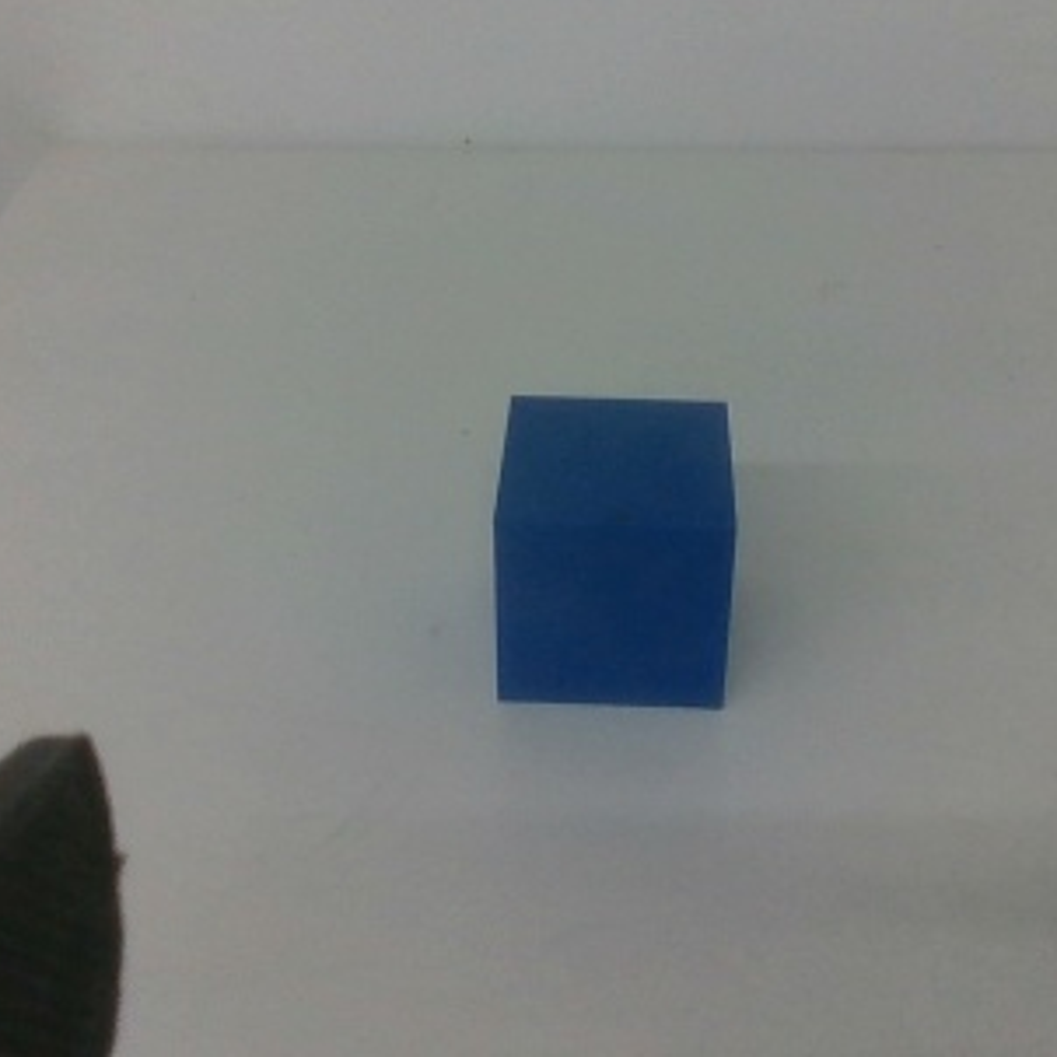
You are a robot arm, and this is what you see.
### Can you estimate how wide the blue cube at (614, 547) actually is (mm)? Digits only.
49

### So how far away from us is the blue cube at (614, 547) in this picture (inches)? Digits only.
12.9

